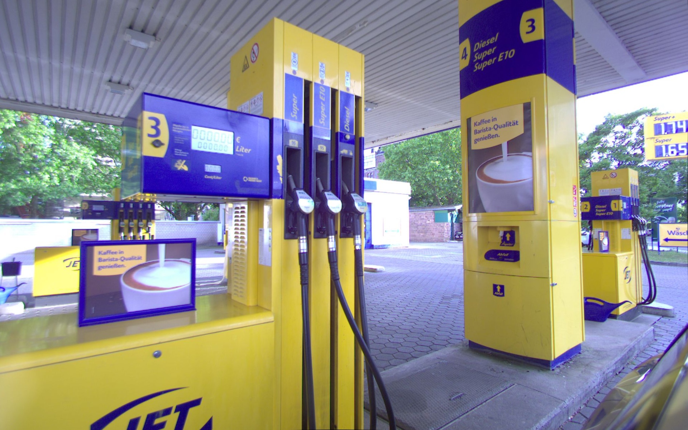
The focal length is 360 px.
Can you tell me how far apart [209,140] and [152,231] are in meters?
6.77

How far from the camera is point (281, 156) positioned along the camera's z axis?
1.68 metres

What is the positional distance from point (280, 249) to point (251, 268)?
1283 centimetres

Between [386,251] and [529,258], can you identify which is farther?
[386,251]

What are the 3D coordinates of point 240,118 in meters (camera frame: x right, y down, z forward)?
(-0.43, -0.39, 1.56)

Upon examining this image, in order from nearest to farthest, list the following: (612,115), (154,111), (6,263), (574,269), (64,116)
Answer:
1. (154,111)
2. (574,269)
3. (6,263)
4. (64,116)
5. (612,115)

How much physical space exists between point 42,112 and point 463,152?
1193cm

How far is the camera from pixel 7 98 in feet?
31.6

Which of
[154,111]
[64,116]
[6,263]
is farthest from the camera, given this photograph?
[64,116]

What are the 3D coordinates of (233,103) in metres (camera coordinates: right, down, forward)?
(-0.41, -0.40, 1.37)

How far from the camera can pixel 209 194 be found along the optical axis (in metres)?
1.47

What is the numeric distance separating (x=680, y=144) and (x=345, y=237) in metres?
16.5

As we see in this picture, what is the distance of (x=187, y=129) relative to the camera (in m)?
1.42

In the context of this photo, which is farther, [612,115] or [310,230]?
[612,115]

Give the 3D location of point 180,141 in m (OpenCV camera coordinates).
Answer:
(-0.53, -0.22, 1.20)

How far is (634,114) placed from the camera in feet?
72.2

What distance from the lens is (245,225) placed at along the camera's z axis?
850cm

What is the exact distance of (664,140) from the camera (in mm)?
16396

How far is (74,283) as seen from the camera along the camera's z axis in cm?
663

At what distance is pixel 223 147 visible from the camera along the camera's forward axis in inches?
62.1

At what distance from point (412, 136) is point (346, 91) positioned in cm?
1179

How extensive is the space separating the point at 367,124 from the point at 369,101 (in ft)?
0.80
